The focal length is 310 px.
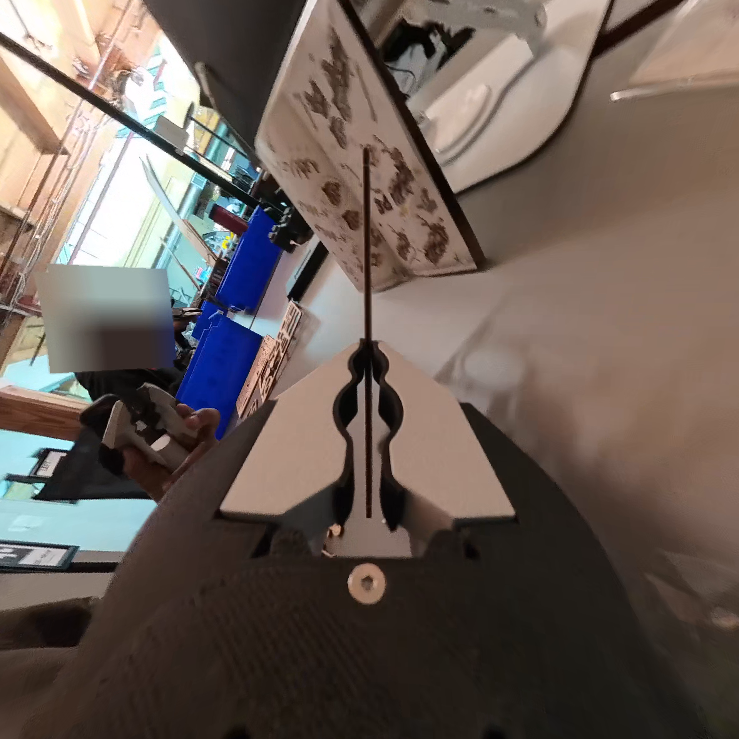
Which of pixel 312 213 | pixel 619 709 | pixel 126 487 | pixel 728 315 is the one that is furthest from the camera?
pixel 126 487

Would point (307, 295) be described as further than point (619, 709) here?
Yes

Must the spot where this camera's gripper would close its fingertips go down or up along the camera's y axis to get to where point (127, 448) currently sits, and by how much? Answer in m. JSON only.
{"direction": "down", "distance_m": 0.091}

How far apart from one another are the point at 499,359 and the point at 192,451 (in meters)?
0.334

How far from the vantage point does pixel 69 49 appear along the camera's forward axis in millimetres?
4241

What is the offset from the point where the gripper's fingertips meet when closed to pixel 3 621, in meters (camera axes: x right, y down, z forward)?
(-0.355, 0.259, 0.148)

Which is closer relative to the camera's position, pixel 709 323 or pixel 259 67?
pixel 709 323

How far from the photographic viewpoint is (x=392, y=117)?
17.0 centimetres

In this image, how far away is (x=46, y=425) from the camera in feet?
5.138

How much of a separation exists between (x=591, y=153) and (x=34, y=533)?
4.957 meters

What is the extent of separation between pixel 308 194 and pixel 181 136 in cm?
469.9

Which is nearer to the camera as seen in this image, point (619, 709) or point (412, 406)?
point (619, 709)

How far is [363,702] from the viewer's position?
39 millimetres

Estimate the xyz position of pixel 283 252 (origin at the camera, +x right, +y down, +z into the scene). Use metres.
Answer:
(-0.237, -0.324, 0.858)

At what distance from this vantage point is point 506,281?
0.195m

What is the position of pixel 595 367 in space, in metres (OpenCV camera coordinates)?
(0.099, -0.001, 0.137)

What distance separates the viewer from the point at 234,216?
1076 millimetres

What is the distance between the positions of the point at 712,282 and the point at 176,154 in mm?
1866

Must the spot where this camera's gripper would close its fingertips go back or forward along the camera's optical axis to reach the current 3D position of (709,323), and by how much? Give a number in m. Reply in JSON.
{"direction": "back", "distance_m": 0.041}

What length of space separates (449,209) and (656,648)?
21.5 centimetres

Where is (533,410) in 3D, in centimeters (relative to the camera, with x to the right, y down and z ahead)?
(8.0, 2.0, 15.2)

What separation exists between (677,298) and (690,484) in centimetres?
7.0

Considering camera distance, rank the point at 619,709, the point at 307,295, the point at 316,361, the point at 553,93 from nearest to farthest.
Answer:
the point at 619,709 < the point at 553,93 < the point at 316,361 < the point at 307,295

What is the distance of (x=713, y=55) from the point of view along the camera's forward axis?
0.143 metres

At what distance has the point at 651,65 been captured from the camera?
16.6 cm

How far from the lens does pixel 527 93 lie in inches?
9.37

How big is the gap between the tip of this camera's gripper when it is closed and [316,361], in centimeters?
25.5
